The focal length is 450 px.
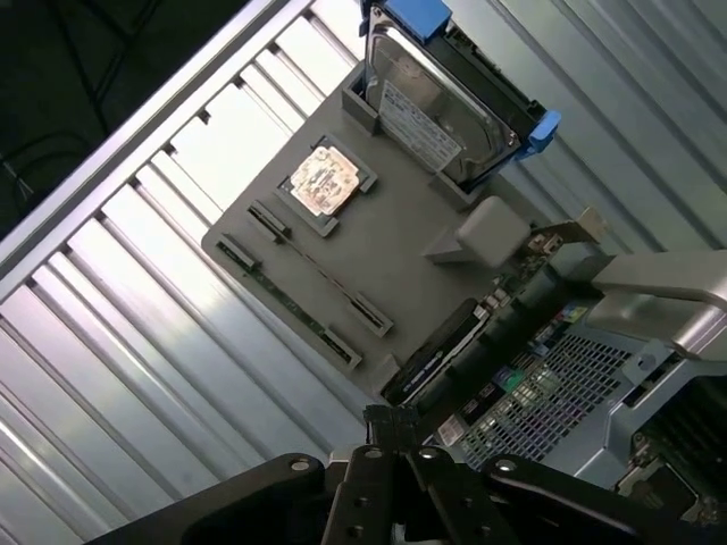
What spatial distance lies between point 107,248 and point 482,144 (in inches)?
12.04

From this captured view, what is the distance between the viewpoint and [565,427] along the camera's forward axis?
9.44 inches

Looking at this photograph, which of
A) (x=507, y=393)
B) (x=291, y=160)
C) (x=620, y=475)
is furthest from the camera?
(x=291, y=160)

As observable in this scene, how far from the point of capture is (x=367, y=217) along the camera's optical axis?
0.359 m

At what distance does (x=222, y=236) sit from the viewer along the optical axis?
1.104 ft

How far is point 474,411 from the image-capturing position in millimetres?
338

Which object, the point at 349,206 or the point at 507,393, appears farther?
the point at 349,206

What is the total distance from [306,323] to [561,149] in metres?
0.257

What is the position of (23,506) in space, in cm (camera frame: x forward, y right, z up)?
(37.1, -28.4, -19.2)

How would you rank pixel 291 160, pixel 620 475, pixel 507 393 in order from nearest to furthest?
1. pixel 620 475
2. pixel 507 393
3. pixel 291 160

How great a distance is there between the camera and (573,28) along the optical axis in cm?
37.3

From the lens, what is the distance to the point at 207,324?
0.369 meters

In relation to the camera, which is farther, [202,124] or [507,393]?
[202,124]

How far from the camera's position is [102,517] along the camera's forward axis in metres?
0.374

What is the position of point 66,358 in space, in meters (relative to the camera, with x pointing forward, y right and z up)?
(0.368, -0.246, -0.067)

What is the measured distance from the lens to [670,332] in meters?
0.230

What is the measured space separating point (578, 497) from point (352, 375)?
28.0 cm

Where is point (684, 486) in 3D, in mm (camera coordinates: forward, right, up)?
(362, 264, -171)

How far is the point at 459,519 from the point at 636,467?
36.6 cm

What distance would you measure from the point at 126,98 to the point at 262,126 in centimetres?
95.2

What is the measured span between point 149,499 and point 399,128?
1.191 feet

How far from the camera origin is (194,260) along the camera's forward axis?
1.206ft
